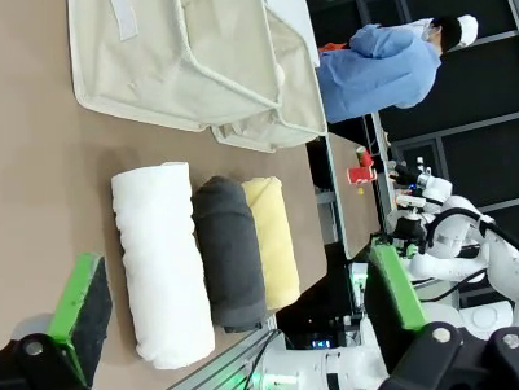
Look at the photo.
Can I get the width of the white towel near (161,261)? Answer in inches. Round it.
3 in.
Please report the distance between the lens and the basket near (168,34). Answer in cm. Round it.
43 cm.
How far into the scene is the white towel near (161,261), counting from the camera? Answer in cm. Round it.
44 cm.
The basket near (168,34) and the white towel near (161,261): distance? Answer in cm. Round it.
22 cm.
